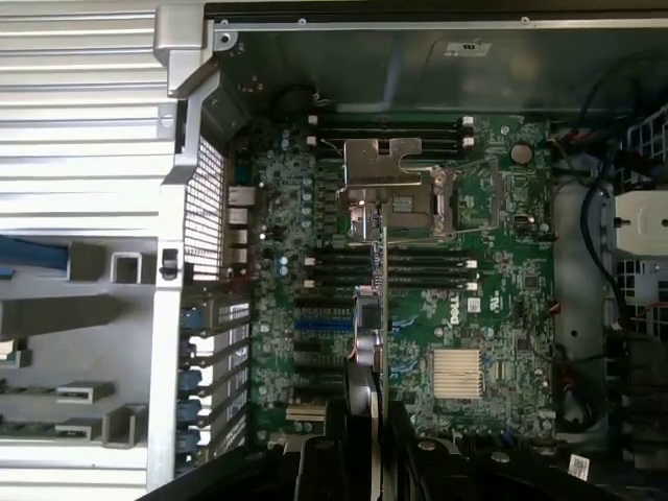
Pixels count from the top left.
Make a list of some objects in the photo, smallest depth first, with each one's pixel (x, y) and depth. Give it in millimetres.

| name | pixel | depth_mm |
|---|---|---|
| black cable | [628, 61] | 299 |
| black cable | [624, 318] | 360 |
| black cable | [283, 92] | 363 |
| black cable | [590, 411] | 368 |
| beige heatsink | [457, 374] | 374 |
| black cable | [531, 331] | 380 |
| green computer motherboard | [302, 337] | 392 |

